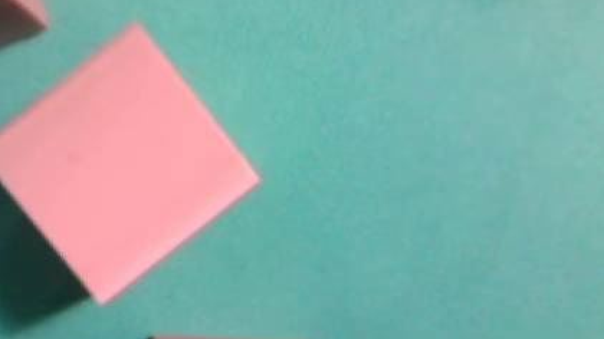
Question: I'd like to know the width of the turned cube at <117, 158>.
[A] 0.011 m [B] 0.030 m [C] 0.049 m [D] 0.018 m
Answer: B

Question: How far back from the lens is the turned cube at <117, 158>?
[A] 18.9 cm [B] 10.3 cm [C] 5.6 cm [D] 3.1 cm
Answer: B

